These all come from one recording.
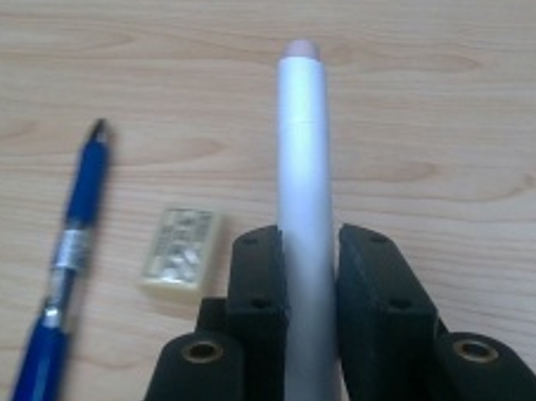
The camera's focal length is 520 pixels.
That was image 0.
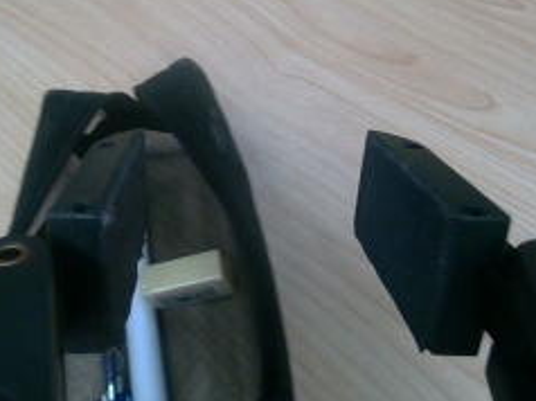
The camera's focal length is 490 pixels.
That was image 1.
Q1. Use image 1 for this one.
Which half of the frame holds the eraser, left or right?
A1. left

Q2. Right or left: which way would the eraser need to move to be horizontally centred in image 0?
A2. right

